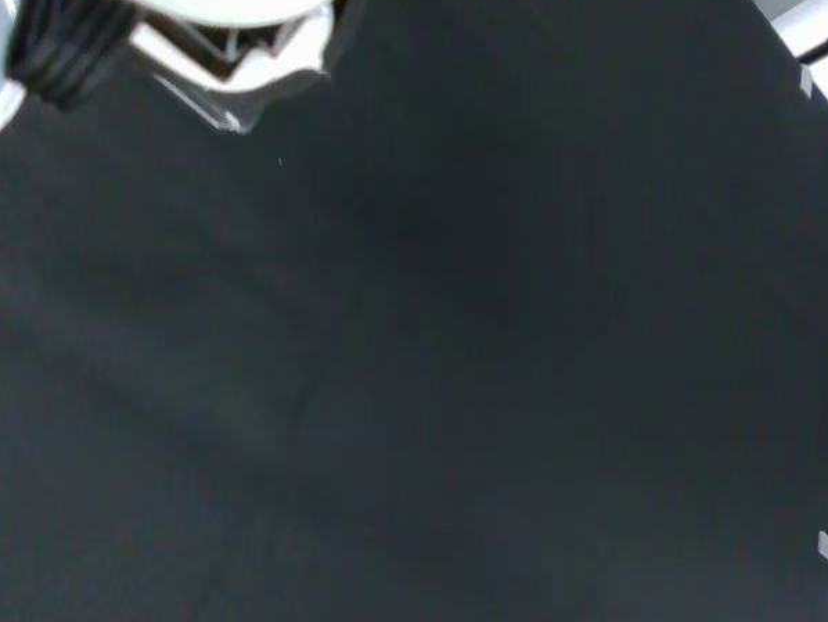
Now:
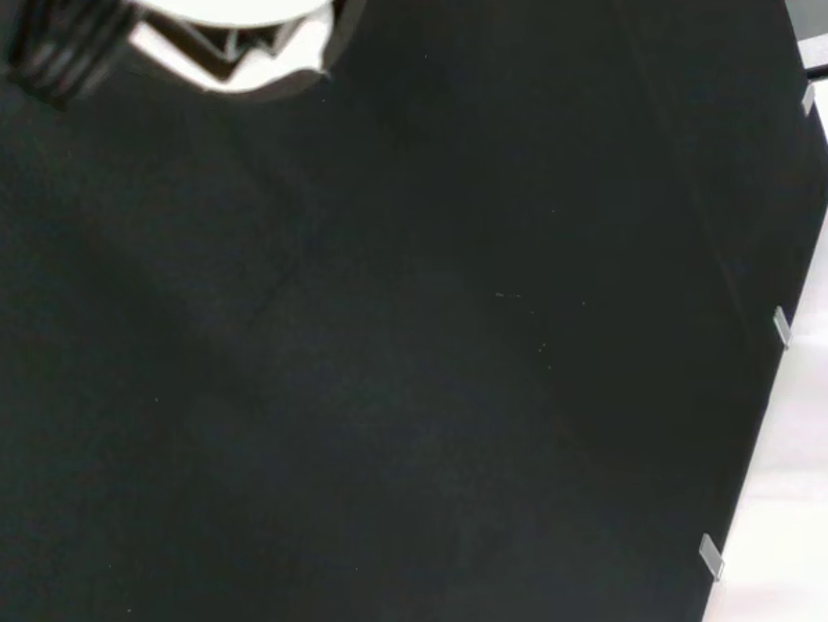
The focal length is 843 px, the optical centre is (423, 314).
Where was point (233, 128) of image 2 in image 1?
[235, 262]
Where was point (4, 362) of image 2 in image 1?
[75, 517]
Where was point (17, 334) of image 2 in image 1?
[81, 490]
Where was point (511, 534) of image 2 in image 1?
[605, 575]
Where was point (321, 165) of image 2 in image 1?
[325, 273]
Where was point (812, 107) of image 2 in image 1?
[812, 88]
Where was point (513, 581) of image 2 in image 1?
out of view
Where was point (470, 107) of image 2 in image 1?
[454, 184]
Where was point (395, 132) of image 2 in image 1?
[387, 225]
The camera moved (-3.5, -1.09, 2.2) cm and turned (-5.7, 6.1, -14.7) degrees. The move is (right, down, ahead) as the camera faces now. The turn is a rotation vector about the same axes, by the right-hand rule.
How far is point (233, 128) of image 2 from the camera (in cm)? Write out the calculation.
Same point in image 1: (235, 262)
Lens distortion: small
With the camera's turn undone = (235, 262) rotated by (5.7, -6.1, 14.7) degrees = (167, 115)
Shift in x = 167 - 233 = -66 px
Pixels from centre = 167 - 423 = -256 px
Depth = (focal length * move right - pixels from centre * move ahead) / shift = (843 * (-3.5) - (-256) * 2.2) / (-66) = (-2950.5 - (-563.2)) / (-66) = -2387.3 / (-66) = 36.2 cm
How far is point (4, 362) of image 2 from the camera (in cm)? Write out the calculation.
Same point in image 1: (75, 517)
Lens distortion: small
With the camera's turn undone = (75, 517) rotated by (5.7, -6.1, 14.7) degrees = (-61, 330)
Shift in x = -61 - 4 = -65 px
Pixels from centre = -61 - 423 = -484 px
Depth = (focal length * move right - pixels from centre * move ahead) / shift = (843 * (-3.5) - (-484) * 2.2) / (-65) = (-2950.5 - (-1064.8)) / (-65) = -1885.7 / (-65) = 29.0 cm
